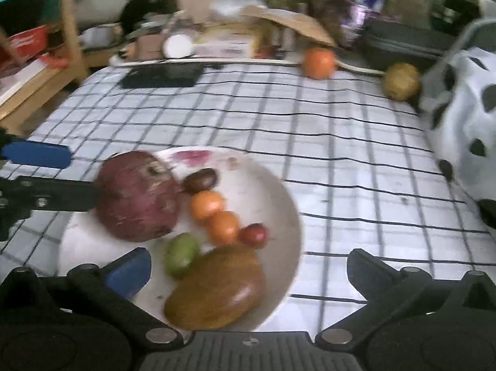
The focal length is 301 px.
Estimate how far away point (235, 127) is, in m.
0.369
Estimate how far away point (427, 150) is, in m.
0.320
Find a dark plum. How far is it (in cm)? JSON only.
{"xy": [201, 179], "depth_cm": 26.3}
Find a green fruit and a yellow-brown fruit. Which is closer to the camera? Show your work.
Green fruit: at (182, 254), depth: about 21.4 cm
Yellow-brown fruit: at (400, 80), depth: about 37.5 cm
Comparison: 21.4 < 37.5
Closer to the camera: green fruit
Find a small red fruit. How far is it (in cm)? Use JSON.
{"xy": [254, 235], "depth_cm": 22.6}
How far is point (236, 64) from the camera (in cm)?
49.8
